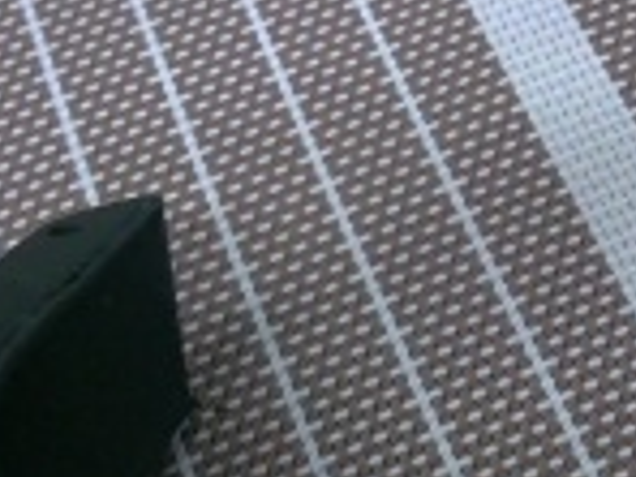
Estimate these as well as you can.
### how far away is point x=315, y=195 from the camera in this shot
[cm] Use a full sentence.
Seen from the camera, point x=315, y=195 lies at a depth of 11.1 cm.

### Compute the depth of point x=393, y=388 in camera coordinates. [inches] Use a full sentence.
Point x=393, y=388 is at a depth of 3.9 in.

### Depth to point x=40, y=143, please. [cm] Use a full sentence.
The range from the camera to point x=40, y=143 is 12.0 cm.

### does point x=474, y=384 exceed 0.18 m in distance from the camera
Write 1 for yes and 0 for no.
0

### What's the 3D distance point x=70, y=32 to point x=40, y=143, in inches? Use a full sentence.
The direct distance between point x=70, y=32 and point x=40, y=143 works out to 0.6 in.

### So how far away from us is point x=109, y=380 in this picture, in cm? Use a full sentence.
Relative to the camera, point x=109, y=380 sits at a depth of 8.0 cm.

